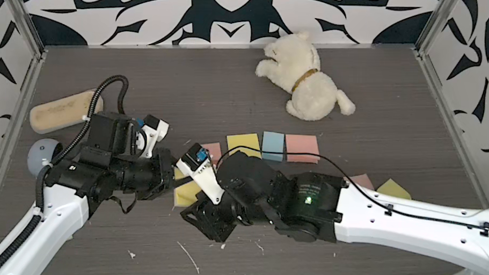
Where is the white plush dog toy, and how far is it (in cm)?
(292, 63), 105.4 cm
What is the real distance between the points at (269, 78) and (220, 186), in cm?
58.7
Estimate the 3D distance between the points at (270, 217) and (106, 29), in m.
0.856
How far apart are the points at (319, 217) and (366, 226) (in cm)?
5.6
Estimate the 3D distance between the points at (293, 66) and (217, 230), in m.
0.548
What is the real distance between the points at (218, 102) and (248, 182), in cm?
58.0
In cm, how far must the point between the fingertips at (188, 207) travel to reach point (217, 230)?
10.8
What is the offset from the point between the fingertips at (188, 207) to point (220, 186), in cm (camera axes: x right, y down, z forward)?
5.5, -7.9, -17.7
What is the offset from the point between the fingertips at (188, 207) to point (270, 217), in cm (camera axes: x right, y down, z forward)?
12.1, -3.8, -18.0
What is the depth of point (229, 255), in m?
0.849
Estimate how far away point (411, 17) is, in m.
1.182
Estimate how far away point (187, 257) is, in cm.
84.7
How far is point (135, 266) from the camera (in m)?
0.843
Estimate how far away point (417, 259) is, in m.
0.478
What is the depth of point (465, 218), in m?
0.456
